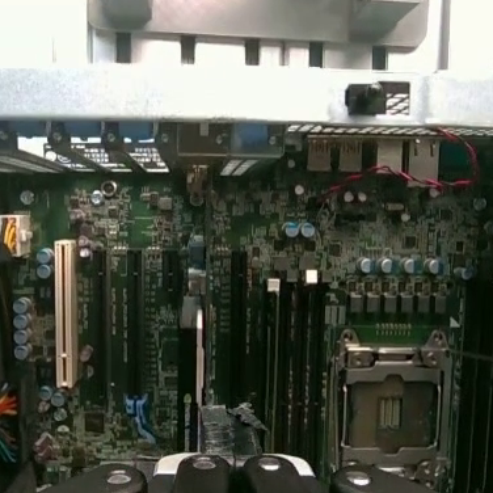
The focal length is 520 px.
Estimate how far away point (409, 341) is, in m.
0.316
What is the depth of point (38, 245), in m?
0.307
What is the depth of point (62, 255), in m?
0.296
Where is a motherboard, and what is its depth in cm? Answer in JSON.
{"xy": [287, 293], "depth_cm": 30.4}
